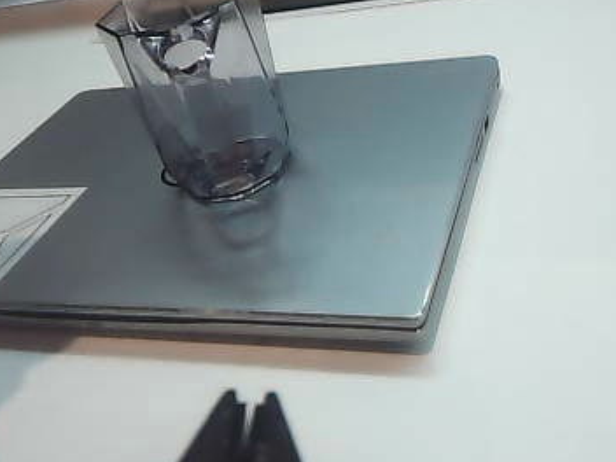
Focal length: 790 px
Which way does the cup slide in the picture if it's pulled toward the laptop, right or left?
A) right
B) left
A

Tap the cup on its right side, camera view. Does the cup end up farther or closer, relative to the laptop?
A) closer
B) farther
B

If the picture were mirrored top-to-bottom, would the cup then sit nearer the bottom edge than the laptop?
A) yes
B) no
A

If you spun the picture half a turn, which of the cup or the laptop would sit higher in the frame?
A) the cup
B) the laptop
B

